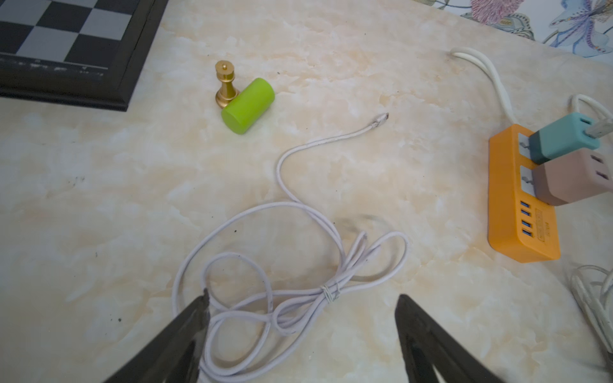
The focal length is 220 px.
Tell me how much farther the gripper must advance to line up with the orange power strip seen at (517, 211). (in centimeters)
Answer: 12.5 centimeters
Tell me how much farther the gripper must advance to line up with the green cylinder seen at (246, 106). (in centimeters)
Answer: 16.5 centimeters
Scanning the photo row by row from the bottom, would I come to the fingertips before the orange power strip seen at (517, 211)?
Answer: yes
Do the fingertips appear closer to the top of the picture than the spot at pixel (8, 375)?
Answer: yes
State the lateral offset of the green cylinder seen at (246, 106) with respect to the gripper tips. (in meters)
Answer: 0.057 meters left
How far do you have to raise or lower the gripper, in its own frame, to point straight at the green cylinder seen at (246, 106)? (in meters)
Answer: 0.058 meters up
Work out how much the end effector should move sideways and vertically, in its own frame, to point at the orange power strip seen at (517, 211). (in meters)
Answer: 0.223 meters right and 0.034 meters down
